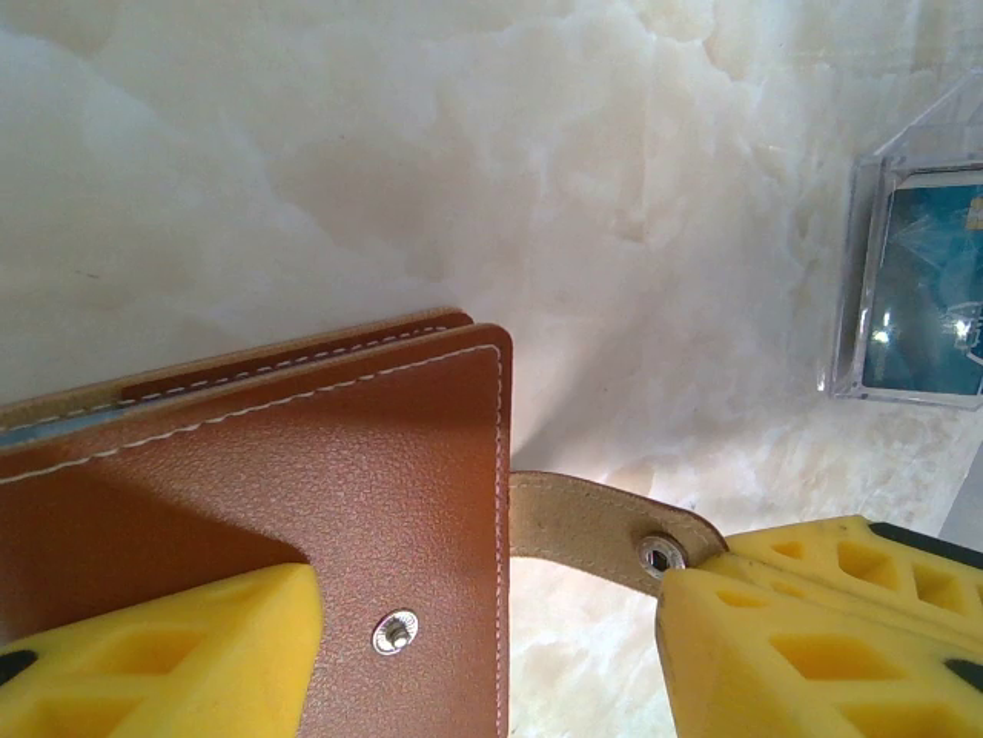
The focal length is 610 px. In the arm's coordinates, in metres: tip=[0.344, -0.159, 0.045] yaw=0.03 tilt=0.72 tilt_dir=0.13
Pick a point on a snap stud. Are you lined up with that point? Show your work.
Snap stud: at (397, 628)
Spot straight below the gripper: (427, 546)
Error right in the picture ≈ -0.007 m
Error up in the picture ≈ -0.015 m
Picture right, in the arm's axes = (cos(yaw), sin(yaw)) = (cos(0.03), sin(0.03)) = (1.000, 0.030)
Picture up, in the arm's axes = (-sin(yaw), cos(yaw)) = (-0.030, 1.000)
Move = error right · picture right + error up · picture up = -0.007 · (1.000, 0.030) + (-0.015) · (-0.030, 1.000) = (-0.007, -0.015) m
Goal = tip + move = (0.344, -0.159) + (-0.007, -0.015) = (0.337, -0.174) m
Length of the move = √((-0.007)² + (-0.015)²) = 0.017 m
Lined up (within 0.02 m)? 0.017 < 0.02, so yes
